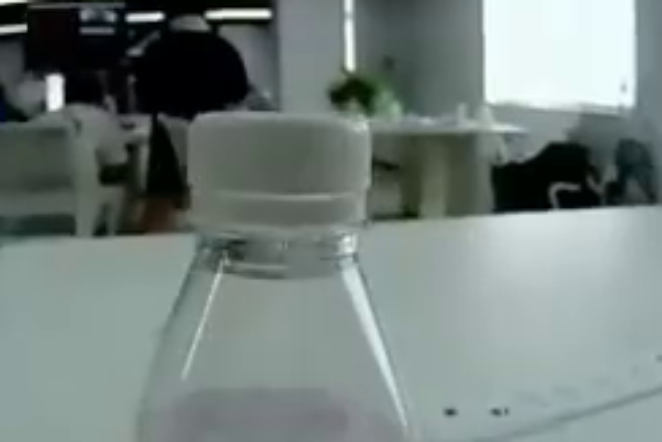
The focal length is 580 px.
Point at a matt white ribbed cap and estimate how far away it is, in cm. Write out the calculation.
Location: (264, 169)
Edge pixels: (188, 170), (370, 170)
Span in pixels = 370 - 188 = 182 px
Physical span ≈ 3.0 cm
Distance = focal length · physical span / span in pixels = 580 · 3.0 / 182 = 9.6 cm
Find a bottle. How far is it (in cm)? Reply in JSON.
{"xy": [275, 440], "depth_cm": 8.5}
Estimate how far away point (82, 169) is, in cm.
232.3
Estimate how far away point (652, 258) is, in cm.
69.1
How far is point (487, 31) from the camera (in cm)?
417.4
